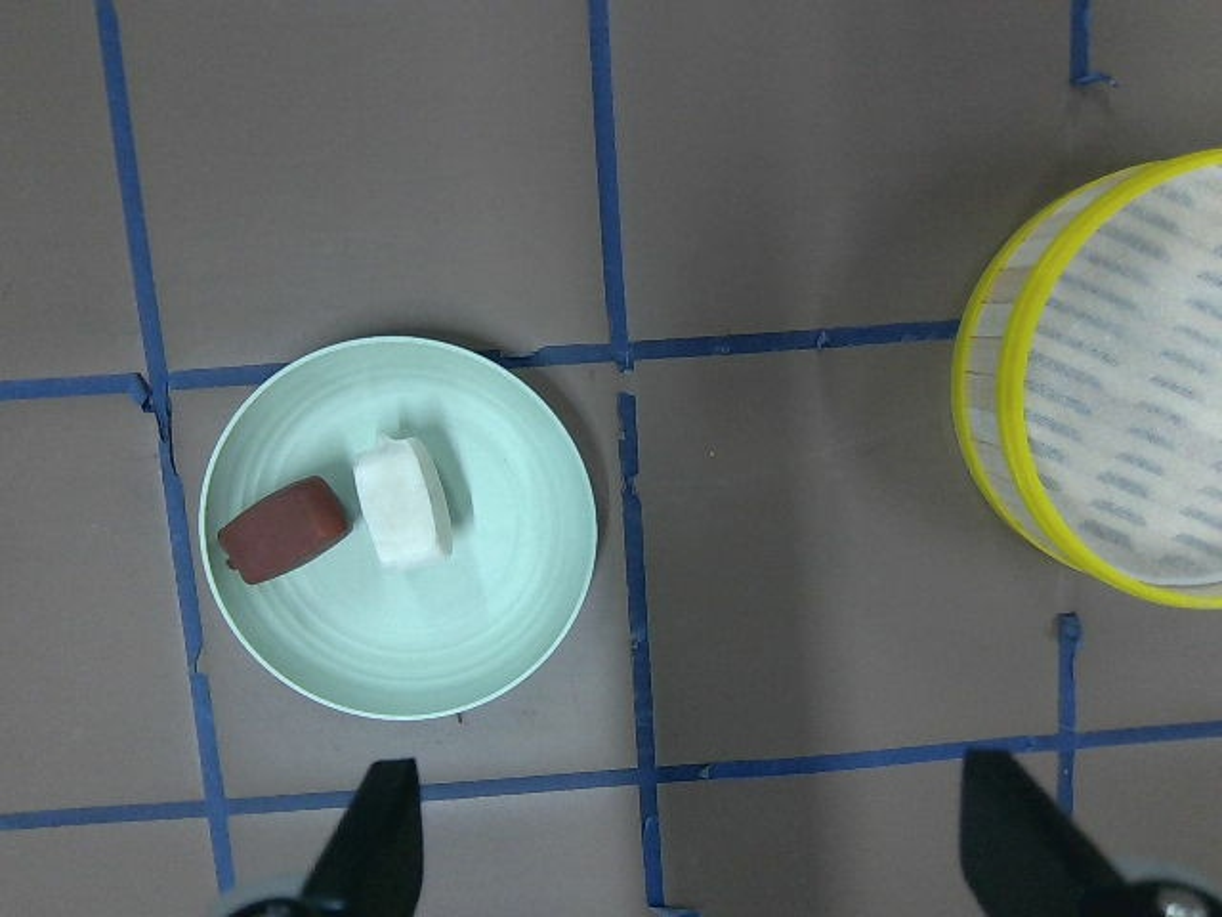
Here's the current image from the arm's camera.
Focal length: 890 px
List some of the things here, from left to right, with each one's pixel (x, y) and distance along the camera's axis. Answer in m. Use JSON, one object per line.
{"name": "light green plate", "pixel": [352, 635], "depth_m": 0.480}
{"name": "white block", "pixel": [400, 488], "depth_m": 0.437}
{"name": "yellow rimmed basket", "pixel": [1087, 363], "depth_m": 0.450}

